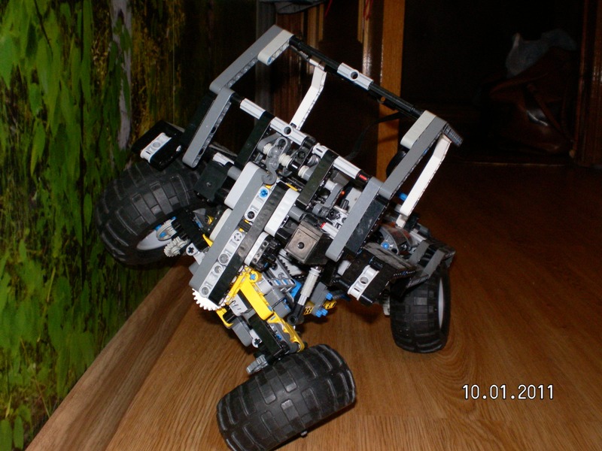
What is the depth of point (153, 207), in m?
0.513
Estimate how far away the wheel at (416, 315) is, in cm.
72.0
